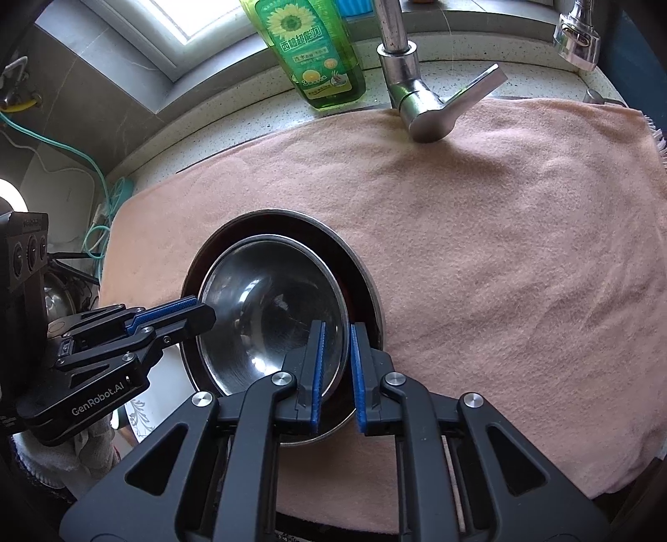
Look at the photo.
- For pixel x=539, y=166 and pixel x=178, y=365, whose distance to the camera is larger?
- Pixel x=178, y=365
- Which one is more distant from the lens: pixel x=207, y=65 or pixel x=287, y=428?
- Pixel x=207, y=65
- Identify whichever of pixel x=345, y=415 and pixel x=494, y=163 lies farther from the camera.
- Pixel x=494, y=163
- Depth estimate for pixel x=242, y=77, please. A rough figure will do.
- ~314 mm
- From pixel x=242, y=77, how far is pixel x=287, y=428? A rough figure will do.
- ~449 mm
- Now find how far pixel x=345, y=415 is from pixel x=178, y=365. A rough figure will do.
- ~216 mm
